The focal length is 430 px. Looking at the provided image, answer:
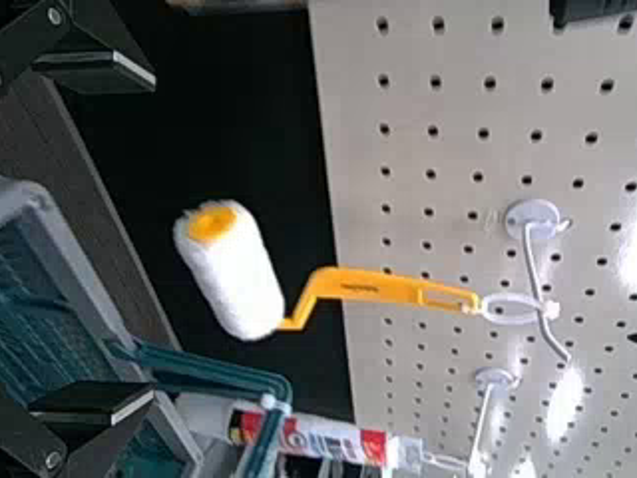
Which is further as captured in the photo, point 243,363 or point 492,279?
point 243,363

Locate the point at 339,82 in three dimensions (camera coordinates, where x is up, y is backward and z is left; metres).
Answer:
(0.091, -0.248, -0.012)

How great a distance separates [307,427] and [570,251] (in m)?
0.233

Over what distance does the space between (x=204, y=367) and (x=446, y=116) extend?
0.708 feet

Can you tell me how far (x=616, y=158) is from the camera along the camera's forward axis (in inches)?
8.86

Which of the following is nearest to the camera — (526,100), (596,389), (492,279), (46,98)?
(526,100)

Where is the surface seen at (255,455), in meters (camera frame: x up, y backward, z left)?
(-0.122, -0.246, 0.035)

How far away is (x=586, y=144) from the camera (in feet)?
0.741

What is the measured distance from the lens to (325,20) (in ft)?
0.755

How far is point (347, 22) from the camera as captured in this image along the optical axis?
22.7 cm

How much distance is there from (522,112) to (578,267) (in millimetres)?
121

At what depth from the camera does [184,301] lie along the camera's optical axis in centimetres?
53.7

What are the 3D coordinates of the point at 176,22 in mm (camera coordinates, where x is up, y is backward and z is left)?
(144, -294, 94)

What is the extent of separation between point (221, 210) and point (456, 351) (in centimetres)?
24.7

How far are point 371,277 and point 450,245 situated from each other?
9.1 centimetres

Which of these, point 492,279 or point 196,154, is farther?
point 196,154

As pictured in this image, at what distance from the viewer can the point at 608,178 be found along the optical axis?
9.18 inches

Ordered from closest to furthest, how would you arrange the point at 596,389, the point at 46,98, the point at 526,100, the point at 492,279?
the point at 526,100 < the point at 492,279 < the point at 596,389 < the point at 46,98

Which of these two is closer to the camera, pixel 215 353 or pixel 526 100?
pixel 526 100

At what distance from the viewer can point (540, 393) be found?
0.371 m

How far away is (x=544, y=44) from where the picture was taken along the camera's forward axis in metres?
0.203

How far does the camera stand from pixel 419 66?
22.9 centimetres

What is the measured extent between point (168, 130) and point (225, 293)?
18.2cm
